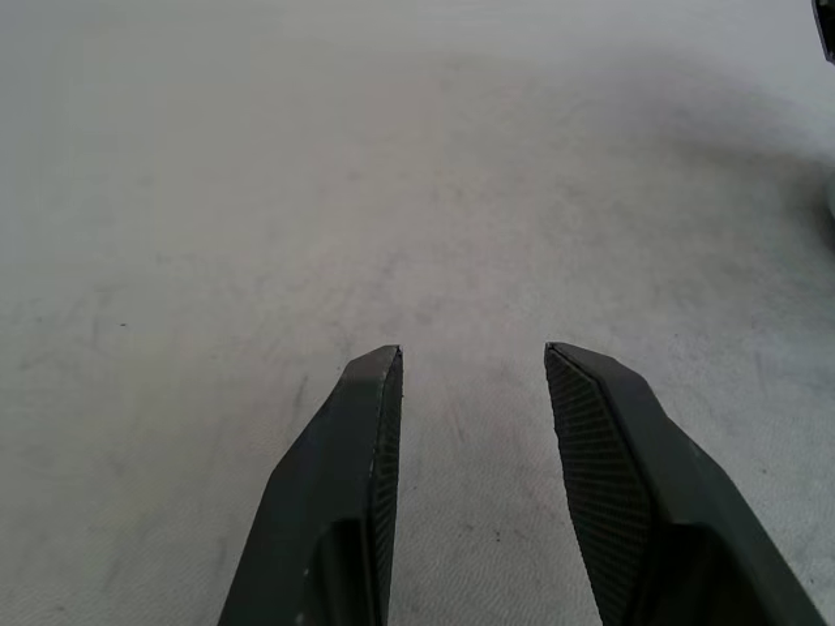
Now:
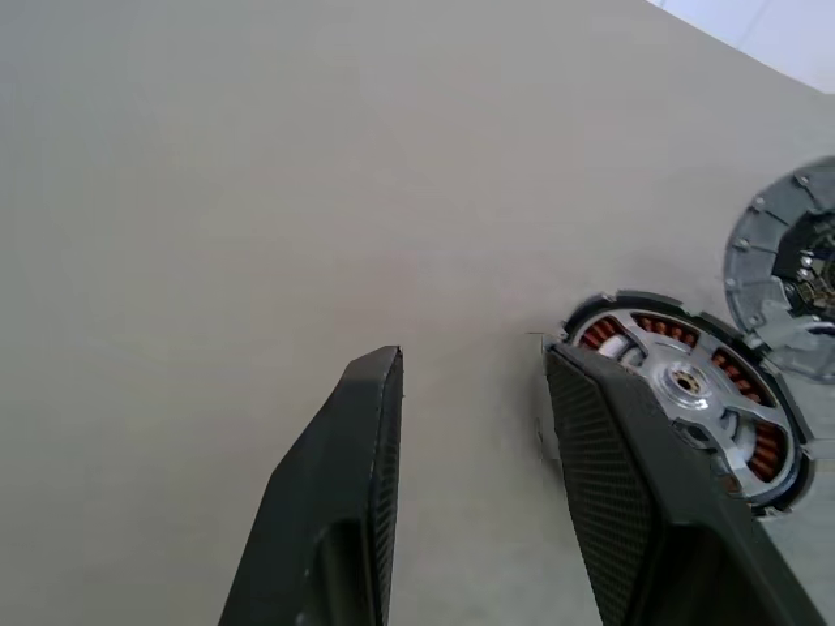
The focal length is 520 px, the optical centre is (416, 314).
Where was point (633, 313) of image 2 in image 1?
moved
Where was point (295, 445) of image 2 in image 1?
on the gripper
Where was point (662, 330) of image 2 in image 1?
moved
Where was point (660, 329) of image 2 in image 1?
moved
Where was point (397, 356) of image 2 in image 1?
on the gripper
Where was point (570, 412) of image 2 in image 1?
on the gripper
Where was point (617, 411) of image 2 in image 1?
on the gripper
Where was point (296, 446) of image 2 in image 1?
on the gripper
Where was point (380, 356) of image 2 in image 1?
on the gripper
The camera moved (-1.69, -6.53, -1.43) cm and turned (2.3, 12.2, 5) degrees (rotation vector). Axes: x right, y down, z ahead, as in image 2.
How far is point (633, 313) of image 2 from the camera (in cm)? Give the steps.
Match in image 1: it moved, so can't triangulate
Depth ≈ 21.4 cm
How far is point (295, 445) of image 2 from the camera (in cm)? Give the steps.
Match in image 1: it moves with the camera, so can't triangulate
Depth ≈ 6.9 cm
